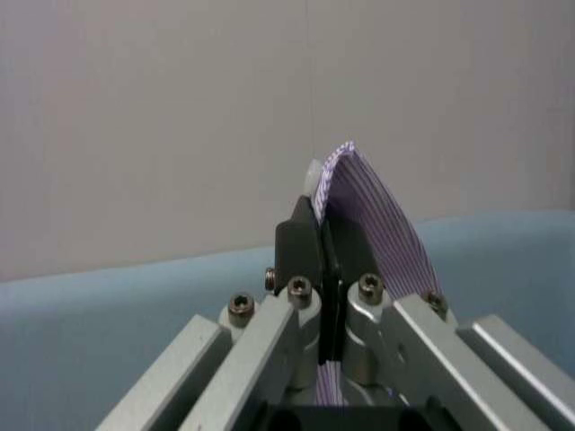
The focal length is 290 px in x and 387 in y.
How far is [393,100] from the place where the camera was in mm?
677

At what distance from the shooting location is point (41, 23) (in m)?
0.562

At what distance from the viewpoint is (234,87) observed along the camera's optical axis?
0.622 meters

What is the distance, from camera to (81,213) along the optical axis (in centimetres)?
58.9

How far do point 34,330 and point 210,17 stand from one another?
1.912ft

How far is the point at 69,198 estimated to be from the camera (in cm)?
58.4

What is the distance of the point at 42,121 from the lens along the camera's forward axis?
1.871 ft

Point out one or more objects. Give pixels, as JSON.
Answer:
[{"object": "shirt", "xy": [368, 206]}]

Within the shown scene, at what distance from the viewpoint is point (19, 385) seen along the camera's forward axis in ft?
1.817

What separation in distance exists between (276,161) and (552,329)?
0.703 metres

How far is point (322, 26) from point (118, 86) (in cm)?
44.3

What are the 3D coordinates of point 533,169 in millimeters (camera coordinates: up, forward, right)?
(92, 738, 634)

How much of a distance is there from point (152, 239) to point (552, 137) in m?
0.998

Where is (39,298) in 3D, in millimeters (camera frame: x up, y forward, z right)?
(-121, 570, -489)

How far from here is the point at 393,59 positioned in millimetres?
672
